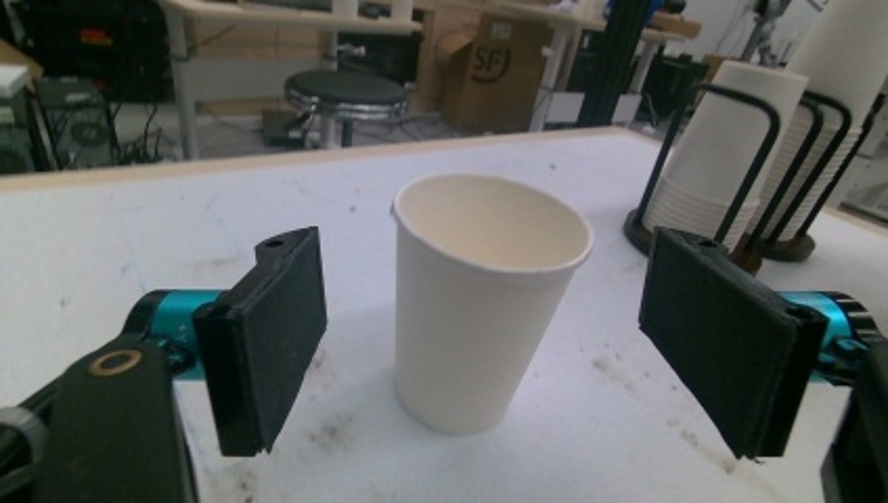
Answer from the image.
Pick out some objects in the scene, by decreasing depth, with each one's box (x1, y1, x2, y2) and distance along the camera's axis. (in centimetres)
brown cardboard box: [442, 15, 553, 132]; 262.5 cm
brown cardboard box: [649, 13, 702, 38]; 251.2 cm
black computer tower: [36, 78, 119, 170]; 128.9 cm
black round stool: [285, 69, 408, 147]; 108.6 cm
black wire cup holder: [746, 90, 865, 268]; 39.4 cm
white paper cup: [787, 0, 888, 128]; 33.5 cm
white paper cup: [664, 61, 806, 201]; 31.8 cm
white paper cup: [394, 174, 593, 434]; 20.4 cm

